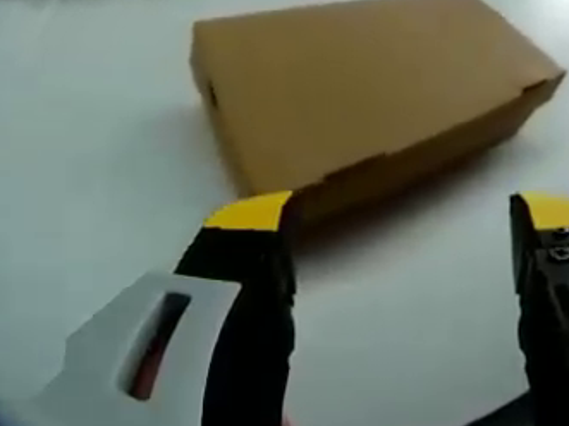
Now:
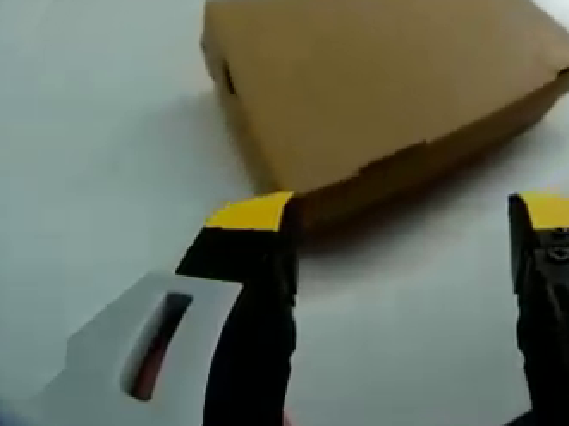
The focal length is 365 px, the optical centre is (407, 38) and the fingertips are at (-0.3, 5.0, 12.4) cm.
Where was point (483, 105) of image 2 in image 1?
[448, 120]
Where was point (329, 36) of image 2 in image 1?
[308, 55]
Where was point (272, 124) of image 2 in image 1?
[252, 134]
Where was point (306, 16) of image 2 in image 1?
[288, 36]
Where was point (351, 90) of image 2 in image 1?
[325, 105]
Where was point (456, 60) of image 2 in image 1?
[427, 78]
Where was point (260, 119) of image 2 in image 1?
[240, 131]
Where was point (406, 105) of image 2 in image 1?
[376, 119]
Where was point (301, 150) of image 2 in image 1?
[279, 158]
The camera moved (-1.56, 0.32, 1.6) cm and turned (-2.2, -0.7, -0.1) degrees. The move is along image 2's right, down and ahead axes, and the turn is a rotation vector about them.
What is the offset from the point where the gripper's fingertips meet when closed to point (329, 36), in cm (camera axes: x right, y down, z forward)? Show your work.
In image 1: (308, 55)
Lens distortion: too large to triangulate
Estimated depth ~ 23.4 cm
Right of the camera = (x - centre x) * depth / focal length = (329 - 407) * 23.4 / 365 = -5.0 cm
Down from the camera = (y - centre y) * depth / focal length = (36 - 38) * 23.4 / 365 = -0.1 cm
From the fingertips = (right, down, depth) - fingertips = (-5.0, -0.1, 23.4) - (-0.3, 5.0, 12.4) = (-4.7, -5.1, 11.0) cm
Would closing now pinch that exact spot? no
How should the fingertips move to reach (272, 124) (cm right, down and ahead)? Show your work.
In image 1: (252, 134)
Lens distortion: too large to triangulate
Estimated depth ~ 17.0 cm
Right of the camera ~ -6.7 cm
Down from the camera ~ 4.3 cm
From the fingertips = (right, down, depth) - fingertips = (-6.7, 4.3, 17.0) - (-0.3, 5.0, 12.4) = (-6.4, -0.7, 4.6) cm
Would closing now pinch that exact spot? no
